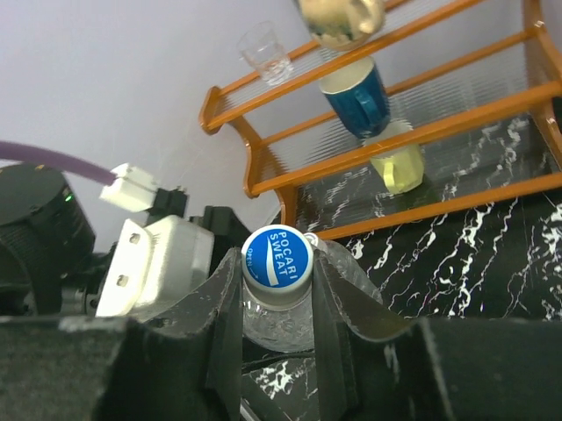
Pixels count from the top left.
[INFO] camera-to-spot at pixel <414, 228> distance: 0.595 meters
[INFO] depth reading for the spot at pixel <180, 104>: 0.653 meters
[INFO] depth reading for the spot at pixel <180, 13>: 0.607 meters
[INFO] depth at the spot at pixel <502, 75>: 0.542 meters
